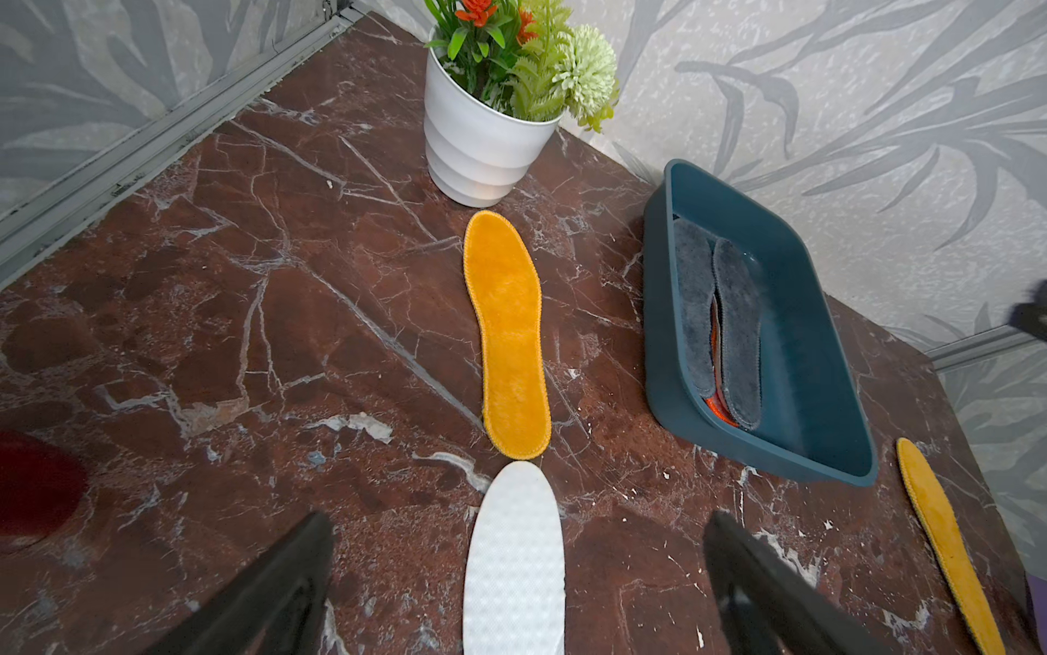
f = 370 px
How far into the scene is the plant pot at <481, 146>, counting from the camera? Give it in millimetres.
315
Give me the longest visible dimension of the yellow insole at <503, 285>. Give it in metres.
0.237
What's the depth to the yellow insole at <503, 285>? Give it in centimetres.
35.7
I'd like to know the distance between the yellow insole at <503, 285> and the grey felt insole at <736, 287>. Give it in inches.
11.7
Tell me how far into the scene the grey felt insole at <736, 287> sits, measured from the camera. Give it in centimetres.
45.0
